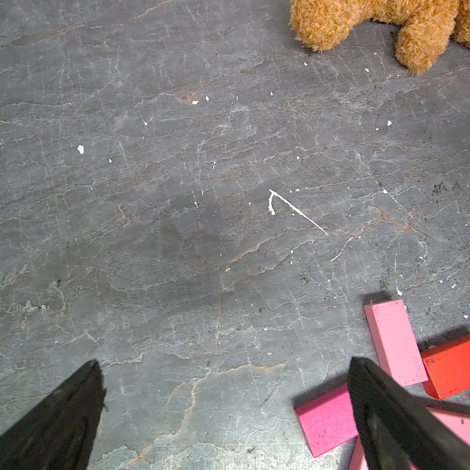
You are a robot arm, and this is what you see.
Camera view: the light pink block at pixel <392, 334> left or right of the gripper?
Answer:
Right.
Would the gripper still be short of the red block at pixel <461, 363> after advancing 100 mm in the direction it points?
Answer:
No.
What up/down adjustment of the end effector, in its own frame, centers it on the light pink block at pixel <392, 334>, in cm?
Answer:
8.1 cm down.
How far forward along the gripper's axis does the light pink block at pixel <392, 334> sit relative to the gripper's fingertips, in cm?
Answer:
9.4 cm.
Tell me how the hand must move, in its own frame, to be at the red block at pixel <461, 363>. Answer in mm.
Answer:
184 mm to the right; 97 mm down; 81 mm forward.
